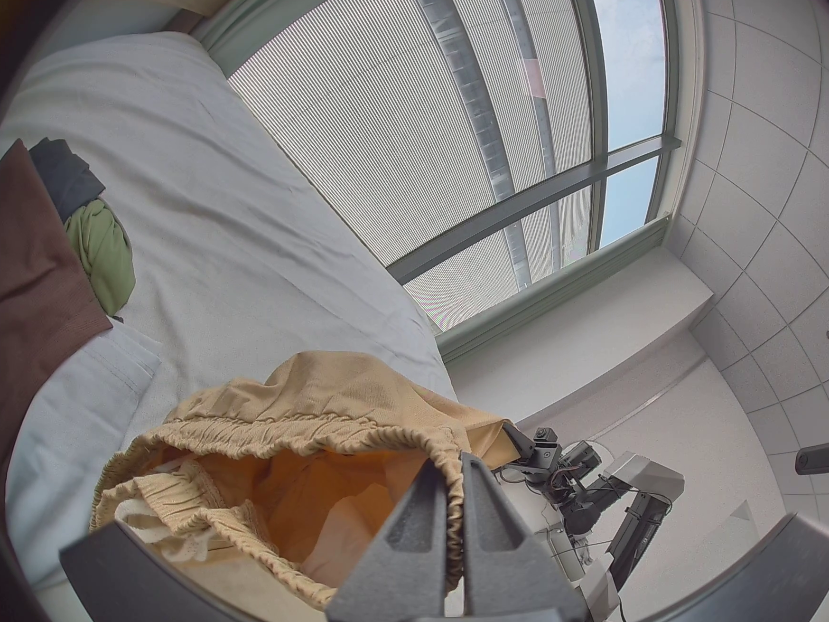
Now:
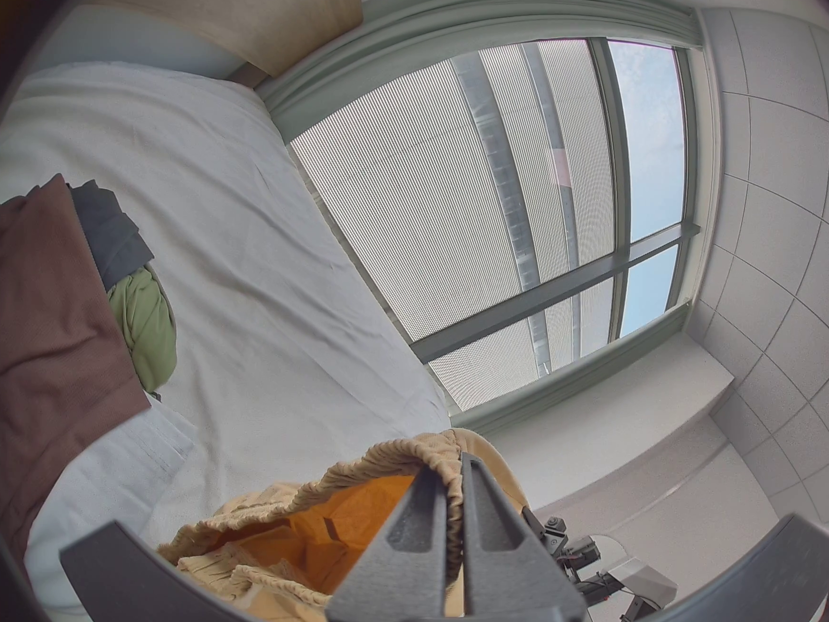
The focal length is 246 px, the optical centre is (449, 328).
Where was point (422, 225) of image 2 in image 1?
[383, 138]
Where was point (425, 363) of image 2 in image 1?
[402, 284]
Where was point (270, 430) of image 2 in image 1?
[241, 343]
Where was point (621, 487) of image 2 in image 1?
[604, 396]
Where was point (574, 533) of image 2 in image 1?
[565, 442]
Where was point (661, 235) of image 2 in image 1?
[640, 146]
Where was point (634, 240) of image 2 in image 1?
[612, 149]
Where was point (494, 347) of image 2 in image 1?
[471, 262]
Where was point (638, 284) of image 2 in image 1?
[617, 194]
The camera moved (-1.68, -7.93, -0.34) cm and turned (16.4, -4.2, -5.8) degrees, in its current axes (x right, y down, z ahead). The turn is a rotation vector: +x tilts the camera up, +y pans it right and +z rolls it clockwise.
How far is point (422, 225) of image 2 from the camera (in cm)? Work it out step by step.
In image 1: (383, 138)
Lens distortion: too large to triangulate
Depth by eye ≈ 119.4 cm
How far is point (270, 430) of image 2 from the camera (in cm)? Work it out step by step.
In image 1: (241, 343)
Lens distortion: too large to triangulate
Depth by eye ≈ 31.4 cm
